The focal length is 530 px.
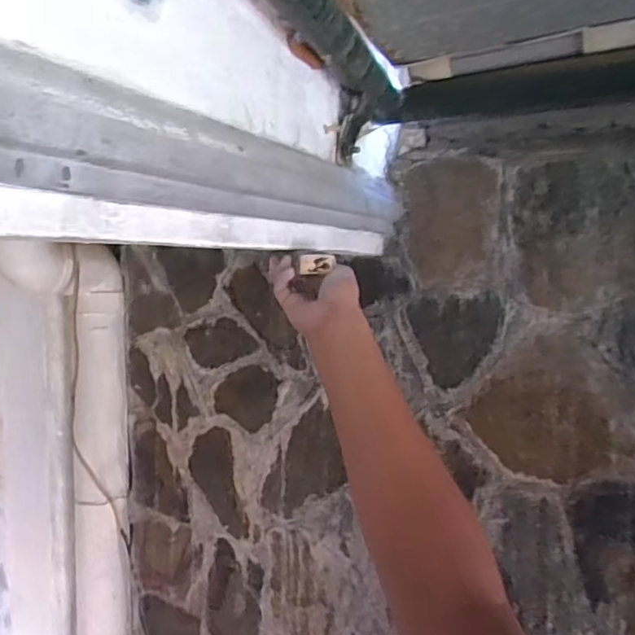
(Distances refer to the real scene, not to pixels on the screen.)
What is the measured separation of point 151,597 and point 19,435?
0.439 metres

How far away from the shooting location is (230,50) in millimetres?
440

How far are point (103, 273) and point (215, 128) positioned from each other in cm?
71.2

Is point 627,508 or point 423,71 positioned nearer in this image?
point 423,71

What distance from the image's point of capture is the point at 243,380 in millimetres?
962

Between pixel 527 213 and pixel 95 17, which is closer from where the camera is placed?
pixel 95 17

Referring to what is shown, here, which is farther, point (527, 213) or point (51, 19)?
point (527, 213)

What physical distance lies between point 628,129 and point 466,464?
0.484m

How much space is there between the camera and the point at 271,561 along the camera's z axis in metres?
0.974

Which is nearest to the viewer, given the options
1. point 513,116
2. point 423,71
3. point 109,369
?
point 423,71

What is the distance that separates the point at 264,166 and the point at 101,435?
2.658 feet

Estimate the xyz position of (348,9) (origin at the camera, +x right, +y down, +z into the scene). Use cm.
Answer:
(3.0, -30.3, 50.9)

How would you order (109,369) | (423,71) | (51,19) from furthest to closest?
(109,369), (423,71), (51,19)

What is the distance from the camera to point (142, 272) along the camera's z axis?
1040 mm

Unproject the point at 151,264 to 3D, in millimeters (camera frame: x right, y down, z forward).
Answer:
(-329, -104, 1020)

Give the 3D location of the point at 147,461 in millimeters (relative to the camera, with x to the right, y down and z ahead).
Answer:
(-356, 299, 1099)

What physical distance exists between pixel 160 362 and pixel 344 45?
73.2 centimetres

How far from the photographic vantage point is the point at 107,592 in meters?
1.104

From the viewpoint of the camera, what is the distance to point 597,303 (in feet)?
2.302

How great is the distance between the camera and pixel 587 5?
47.7 cm

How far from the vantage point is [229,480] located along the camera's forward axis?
99.9 centimetres

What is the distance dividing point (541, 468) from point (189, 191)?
0.622 metres

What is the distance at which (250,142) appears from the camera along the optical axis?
455 millimetres
